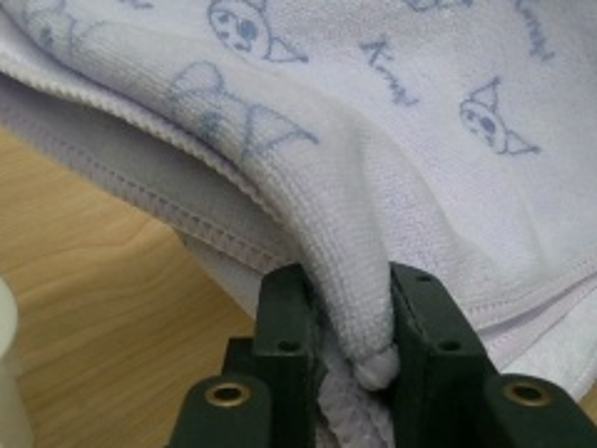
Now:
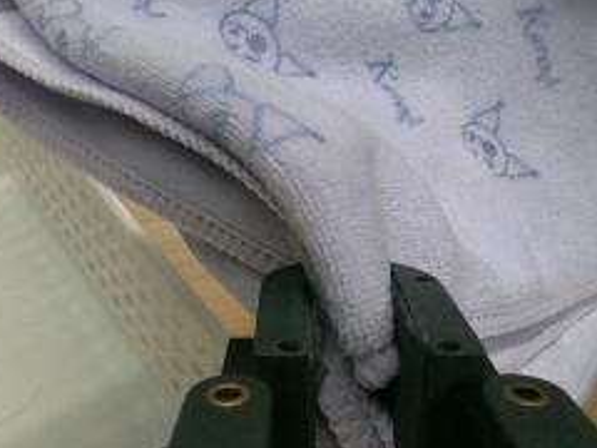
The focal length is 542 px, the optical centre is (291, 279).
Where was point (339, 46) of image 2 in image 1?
moved
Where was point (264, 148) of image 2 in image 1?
moved
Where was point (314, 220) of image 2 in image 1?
moved
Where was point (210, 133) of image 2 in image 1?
moved
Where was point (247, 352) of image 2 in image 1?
on the gripper
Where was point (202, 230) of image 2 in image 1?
moved
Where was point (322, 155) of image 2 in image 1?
moved
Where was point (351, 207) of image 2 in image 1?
moved
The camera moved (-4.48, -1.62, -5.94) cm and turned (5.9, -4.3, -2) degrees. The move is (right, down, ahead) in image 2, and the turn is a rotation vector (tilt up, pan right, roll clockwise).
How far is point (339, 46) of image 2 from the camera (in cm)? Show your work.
In image 1: it moved, so can't triangulate
Estimated depth ~ 16.0 cm
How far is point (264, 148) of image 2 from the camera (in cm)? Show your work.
In image 1: it moved, so can't triangulate
Estimated depth ~ 8.9 cm
